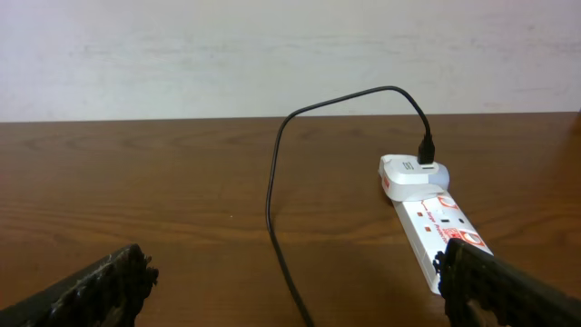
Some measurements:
### What's the straight distance from point 147,98 over to point 471,131 (m)? Round it.
0.62

### Depth to point 471,131, please. I need it in m. Round it.
0.52

### Distance of point 147,98 from the lens (m)? Round it.
0.60

### Can you see whether point 42,261 or point 367,162 is farther from the camera?
point 367,162

### Which has the larger distance to the camera, point 101,278 or point 68,42?
point 68,42

### Estimate the camera's range to point 162,134. I need it in m. Round it.
0.57

